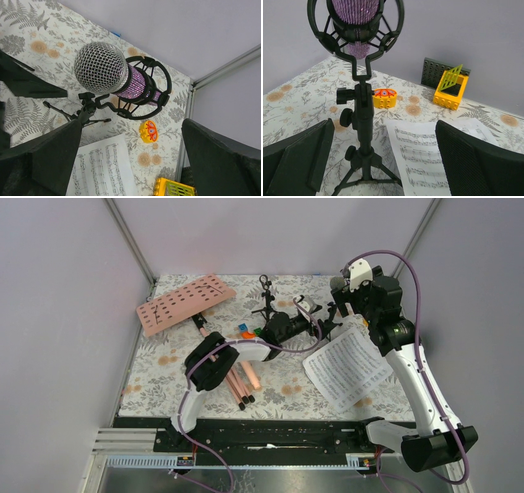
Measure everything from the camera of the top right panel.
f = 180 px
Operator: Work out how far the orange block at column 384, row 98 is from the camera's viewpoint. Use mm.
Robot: 421 mm
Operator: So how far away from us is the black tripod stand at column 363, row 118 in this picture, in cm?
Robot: 17.9 cm
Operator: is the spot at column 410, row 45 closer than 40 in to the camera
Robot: yes
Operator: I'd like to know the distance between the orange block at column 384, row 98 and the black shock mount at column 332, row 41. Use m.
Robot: 0.265 m
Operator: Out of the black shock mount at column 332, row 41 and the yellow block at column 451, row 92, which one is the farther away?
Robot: the yellow block
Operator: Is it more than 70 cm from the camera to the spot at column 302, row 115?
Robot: no
